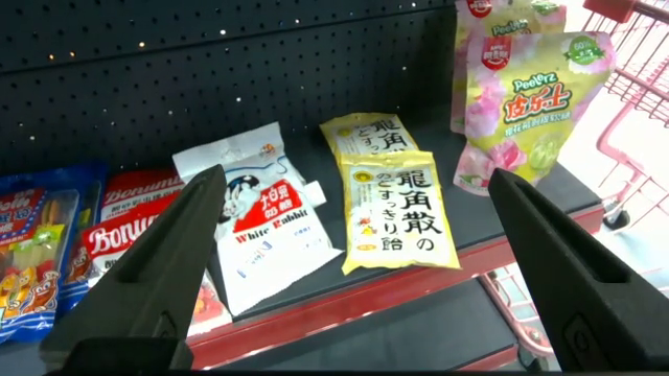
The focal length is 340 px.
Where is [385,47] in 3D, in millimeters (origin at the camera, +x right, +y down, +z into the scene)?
(75, -221, 507)

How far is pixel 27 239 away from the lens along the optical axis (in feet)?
1.25

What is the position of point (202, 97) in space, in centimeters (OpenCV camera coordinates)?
(-18.2, -13.5, 46.8)

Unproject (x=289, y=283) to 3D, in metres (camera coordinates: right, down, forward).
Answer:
(-0.050, 0.097, 0.376)

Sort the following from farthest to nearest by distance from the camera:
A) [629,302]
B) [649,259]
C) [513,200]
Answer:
[649,259], [513,200], [629,302]

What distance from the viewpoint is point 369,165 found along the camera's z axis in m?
0.49

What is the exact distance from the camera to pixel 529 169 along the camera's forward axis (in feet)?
1.47

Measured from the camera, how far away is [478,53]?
38.1 cm

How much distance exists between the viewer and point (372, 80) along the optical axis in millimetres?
541

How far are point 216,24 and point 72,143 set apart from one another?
250 millimetres

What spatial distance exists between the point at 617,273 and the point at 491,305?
2.514 feet

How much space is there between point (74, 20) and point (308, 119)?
311 mm

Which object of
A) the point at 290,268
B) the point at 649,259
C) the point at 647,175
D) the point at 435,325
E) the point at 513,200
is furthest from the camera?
the point at 649,259

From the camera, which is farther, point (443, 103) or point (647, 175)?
point (647, 175)

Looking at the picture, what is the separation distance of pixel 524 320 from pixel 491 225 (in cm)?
41.3

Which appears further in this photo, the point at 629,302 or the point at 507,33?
the point at 507,33

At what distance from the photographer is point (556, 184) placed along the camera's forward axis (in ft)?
1.61

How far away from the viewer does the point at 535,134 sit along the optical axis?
0.42 m

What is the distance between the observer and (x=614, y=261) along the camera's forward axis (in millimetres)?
84

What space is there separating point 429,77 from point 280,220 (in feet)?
1.19

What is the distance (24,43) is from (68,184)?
170 mm

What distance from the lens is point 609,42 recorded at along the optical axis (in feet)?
1.27

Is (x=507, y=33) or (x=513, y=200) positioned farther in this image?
(x=507, y=33)
